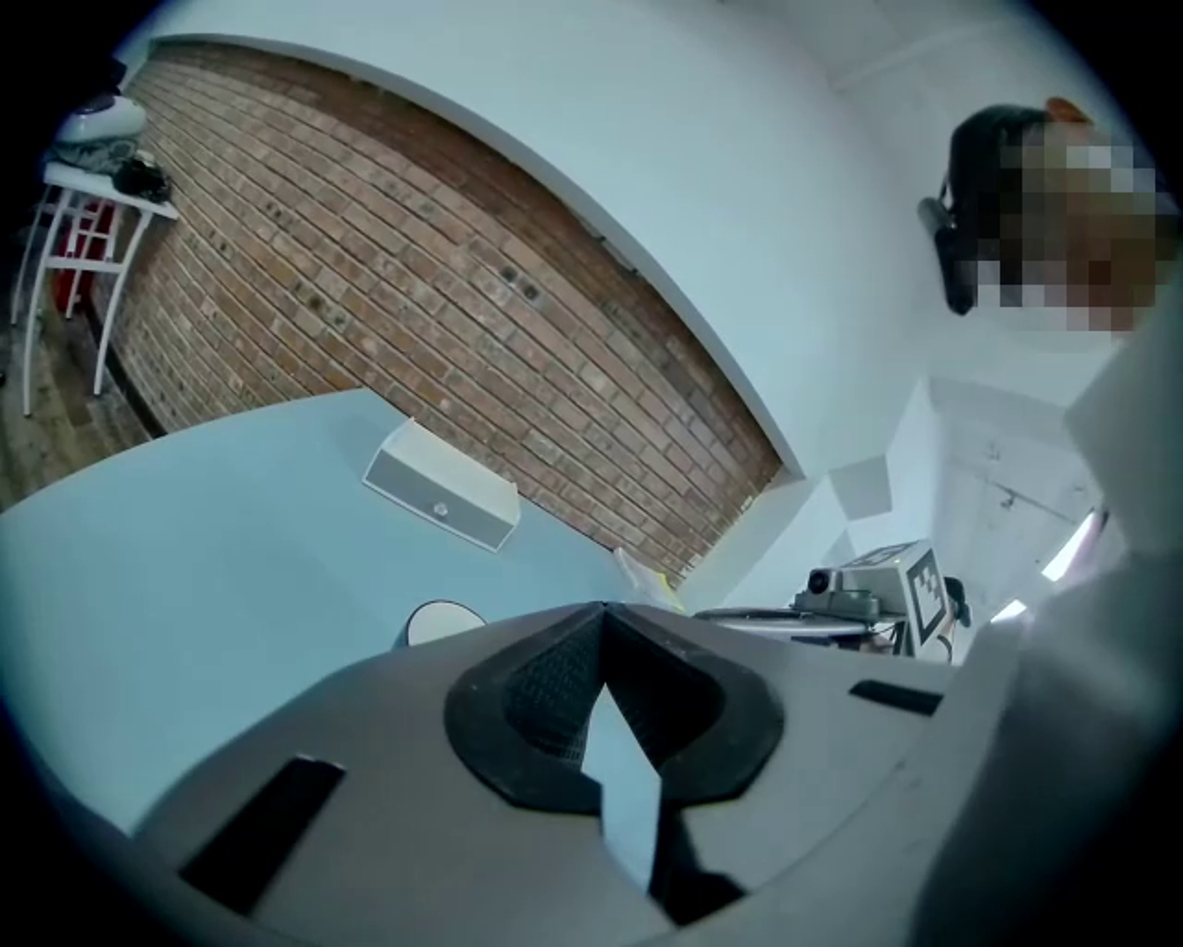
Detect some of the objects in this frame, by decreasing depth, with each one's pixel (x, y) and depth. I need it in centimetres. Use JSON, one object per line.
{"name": "white drawer box", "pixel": [414, 468], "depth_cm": 36.2}
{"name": "white stool", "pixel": [433, 620], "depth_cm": 17.2}
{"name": "black camera", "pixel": [819, 581], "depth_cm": 17.1}

